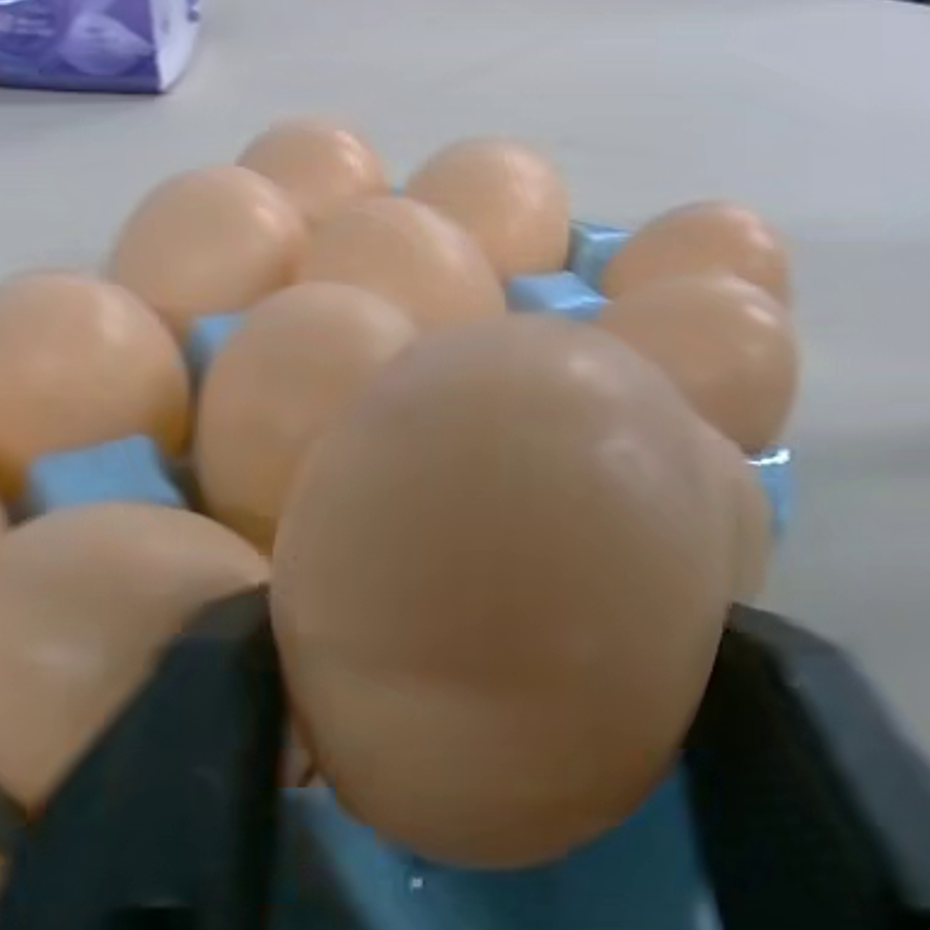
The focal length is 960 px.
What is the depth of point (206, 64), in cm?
44.1
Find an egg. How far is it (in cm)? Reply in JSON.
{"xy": [501, 593], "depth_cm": 7.5}
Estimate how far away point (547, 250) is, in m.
0.204
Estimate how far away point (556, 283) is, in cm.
19.2
